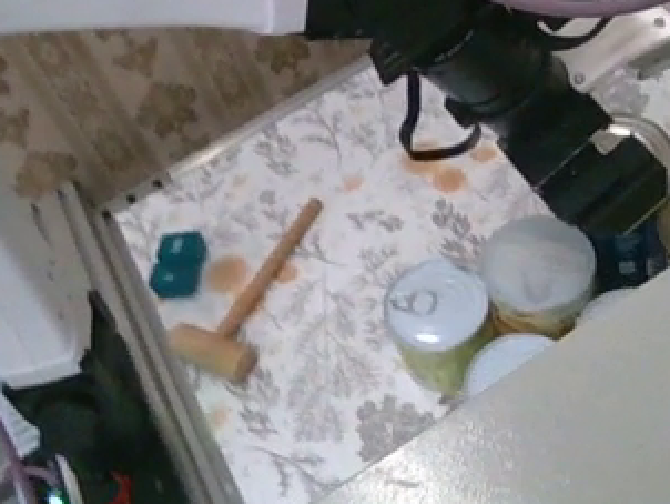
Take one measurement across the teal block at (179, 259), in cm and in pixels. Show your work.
Physical span ≈ 6.0 cm
Edges: (170, 298), (187, 232)
Span in pixels = √((187 − 170)² + (298 − 232)²) = 68 px
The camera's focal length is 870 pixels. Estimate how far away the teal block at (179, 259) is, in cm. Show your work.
Distance = focal length × physical span ÷ span in pixels = 870 × 6.0 ÷ 68 = 76.8 cm
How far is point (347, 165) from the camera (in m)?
0.812
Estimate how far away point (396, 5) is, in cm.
39.8
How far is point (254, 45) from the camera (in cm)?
92.1
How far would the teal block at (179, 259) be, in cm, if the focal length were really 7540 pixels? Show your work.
Distance = focal length × physical span ÷ span in pixels = 7540 × 6.0 ÷ 68 = 665.3 cm
